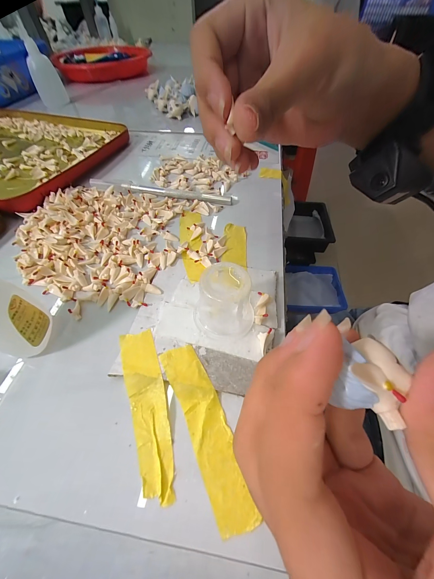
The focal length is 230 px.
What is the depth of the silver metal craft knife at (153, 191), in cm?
23.8
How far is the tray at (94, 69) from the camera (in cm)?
54.2
